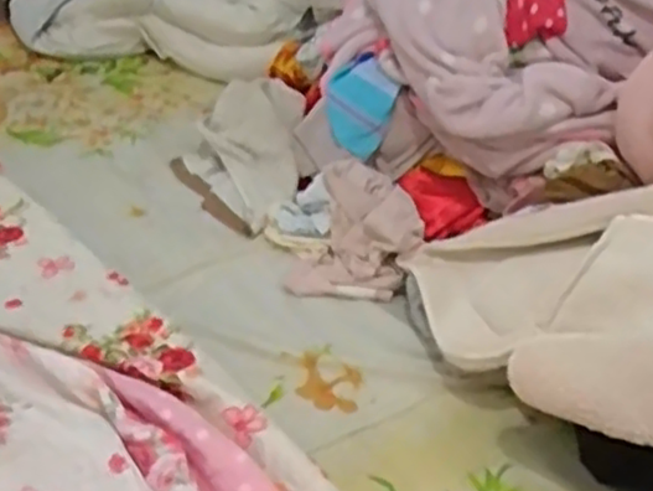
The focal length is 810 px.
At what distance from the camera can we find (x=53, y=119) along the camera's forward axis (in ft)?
3.846

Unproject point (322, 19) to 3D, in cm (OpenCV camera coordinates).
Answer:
(-0.6, -35.0, 122.7)

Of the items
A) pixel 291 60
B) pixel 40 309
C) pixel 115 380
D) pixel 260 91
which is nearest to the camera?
pixel 115 380

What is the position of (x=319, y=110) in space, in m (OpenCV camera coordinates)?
(-0.010, -0.176, 1.048)

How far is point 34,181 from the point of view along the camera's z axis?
103.7cm

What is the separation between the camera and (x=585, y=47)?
3.311 ft

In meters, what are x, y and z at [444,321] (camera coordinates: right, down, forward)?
(0.114, 0.073, 0.807)

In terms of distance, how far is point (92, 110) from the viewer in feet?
3.963

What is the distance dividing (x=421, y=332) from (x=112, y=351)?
309 mm

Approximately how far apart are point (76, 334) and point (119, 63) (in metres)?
0.698

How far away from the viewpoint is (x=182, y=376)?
28.32 inches

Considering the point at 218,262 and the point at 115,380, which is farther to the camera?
the point at 218,262

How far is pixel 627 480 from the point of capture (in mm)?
724

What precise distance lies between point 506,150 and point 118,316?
480 millimetres

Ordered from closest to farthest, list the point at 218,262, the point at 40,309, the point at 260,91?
1. the point at 40,309
2. the point at 218,262
3. the point at 260,91

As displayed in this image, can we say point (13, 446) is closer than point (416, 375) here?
Yes

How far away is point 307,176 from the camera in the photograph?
1041mm

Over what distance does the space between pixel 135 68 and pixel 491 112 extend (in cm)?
66.4

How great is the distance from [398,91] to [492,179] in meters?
0.159

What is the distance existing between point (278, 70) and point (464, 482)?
75.2 cm

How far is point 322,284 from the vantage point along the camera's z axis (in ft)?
2.928

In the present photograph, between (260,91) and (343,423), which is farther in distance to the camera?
(260,91)

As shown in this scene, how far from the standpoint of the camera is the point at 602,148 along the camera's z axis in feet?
3.111
